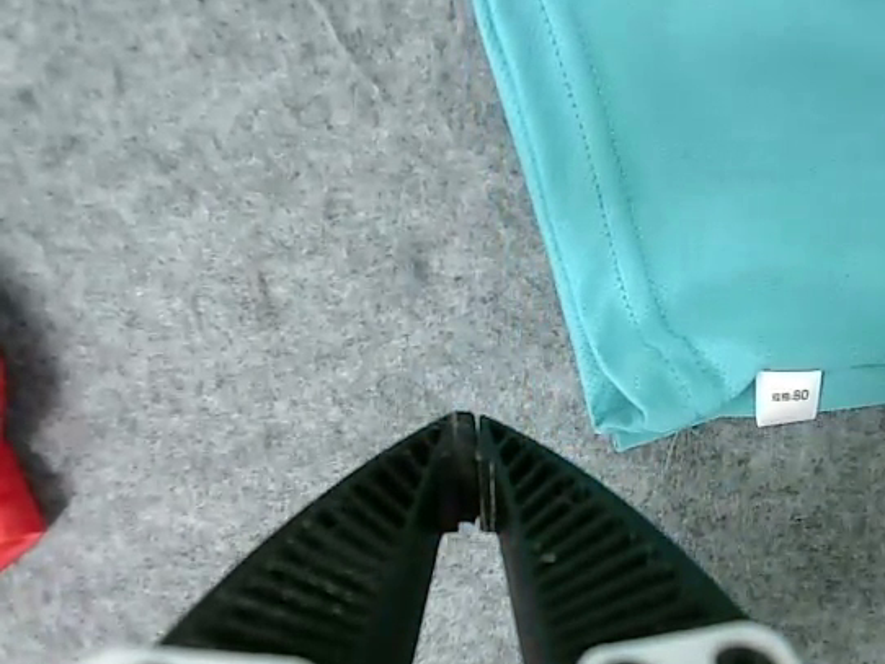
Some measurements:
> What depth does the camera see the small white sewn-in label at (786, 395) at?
Roughly 191 millimetres.
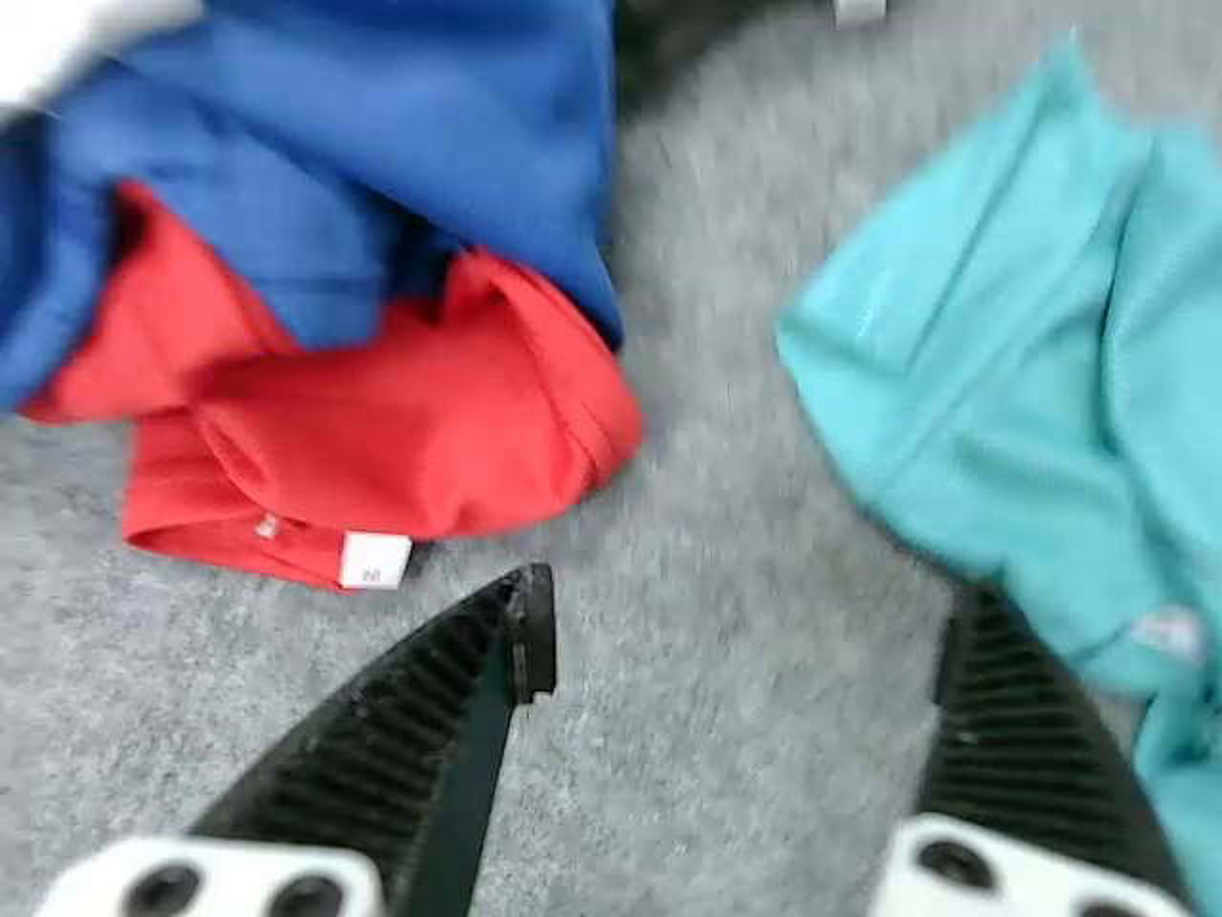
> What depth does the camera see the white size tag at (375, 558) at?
Roughly 222 millimetres.
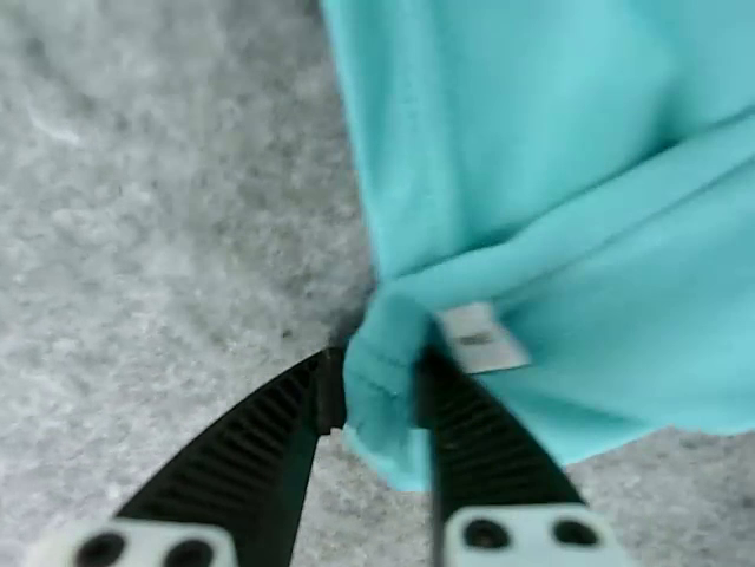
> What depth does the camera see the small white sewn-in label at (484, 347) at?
Roughly 108 millimetres.
